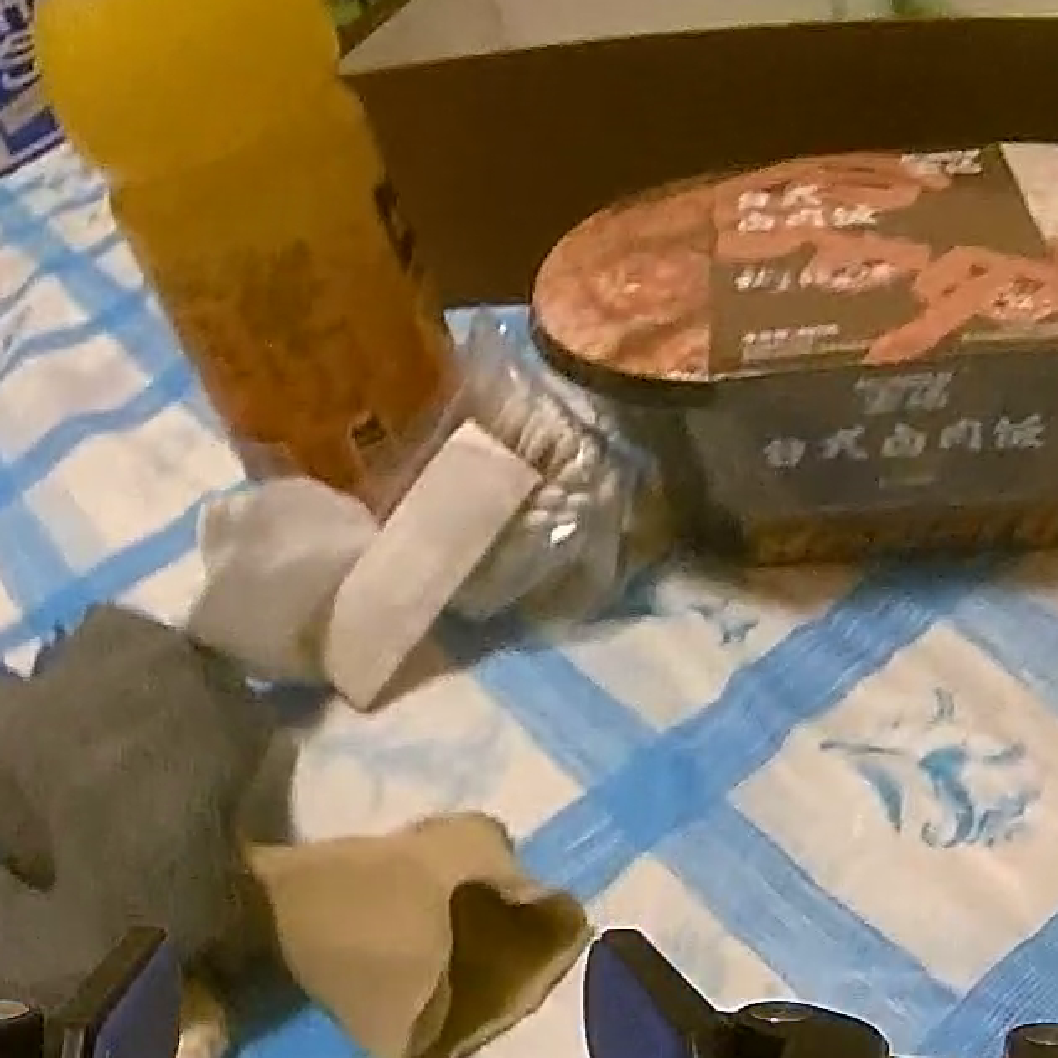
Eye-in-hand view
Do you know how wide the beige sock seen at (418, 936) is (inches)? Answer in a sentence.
The span of the beige sock seen at (418, 936) from edge to edge is 2.5 inches.

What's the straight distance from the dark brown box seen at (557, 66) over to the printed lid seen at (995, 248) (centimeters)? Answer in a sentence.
A string stretched from the dark brown box seen at (557, 66) to the printed lid seen at (995, 248) would measure 19.5 centimeters.

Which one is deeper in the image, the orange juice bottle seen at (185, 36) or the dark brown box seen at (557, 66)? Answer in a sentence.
Of the two, the dark brown box seen at (557, 66) and the orange juice bottle seen at (185, 36), the farther is the dark brown box.

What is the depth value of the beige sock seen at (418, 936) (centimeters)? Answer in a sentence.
The beige sock seen at (418, 936) is at a depth of 28.1 centimeters.

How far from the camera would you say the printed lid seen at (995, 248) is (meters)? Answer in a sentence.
From the viewpoint of this photo, the printed lid seen at (995, 248) is 0.309 meters away.

